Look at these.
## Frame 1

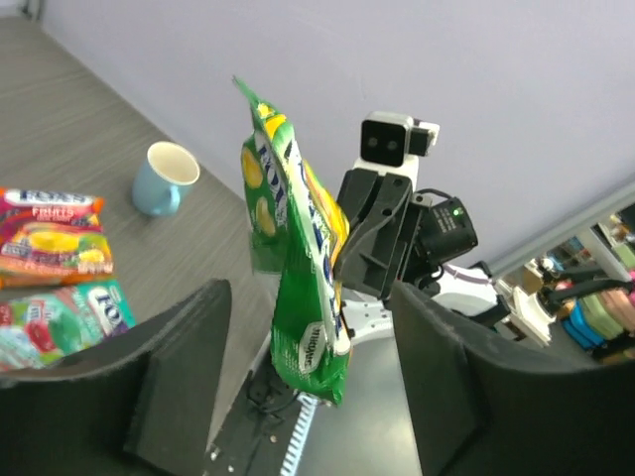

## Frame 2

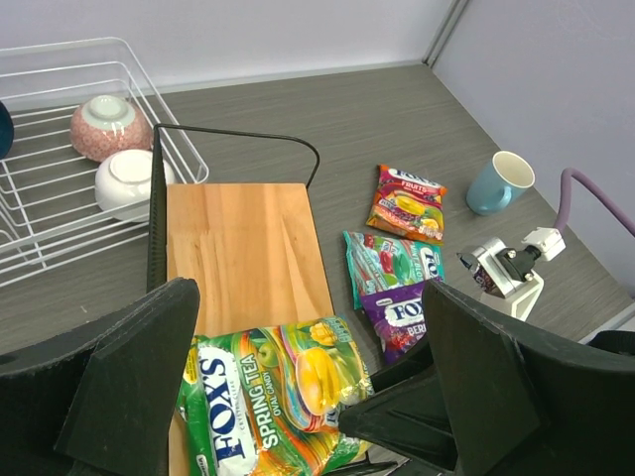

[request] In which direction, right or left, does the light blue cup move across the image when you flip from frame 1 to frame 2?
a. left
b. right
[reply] b
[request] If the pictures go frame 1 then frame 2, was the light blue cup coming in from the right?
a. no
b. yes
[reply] a
